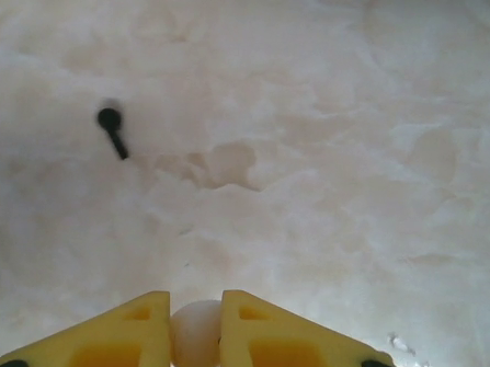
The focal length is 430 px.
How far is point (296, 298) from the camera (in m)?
0.235
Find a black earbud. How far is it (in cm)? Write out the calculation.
Position in the image: (112, 129)
Endpoints: (107, 107), (115, 150)
Size in pixels = √((115 - 107)² + (150 - 107)²) = 44 px
True size ≈ 2.6 cm
Distance from the camera = focal length · true size / size in pixels = 430 · 2.6 / 44 = 25.4 cm
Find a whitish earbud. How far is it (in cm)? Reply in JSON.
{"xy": [196, 342], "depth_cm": 8.6}
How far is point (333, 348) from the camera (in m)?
0.066
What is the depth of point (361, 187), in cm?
22.0
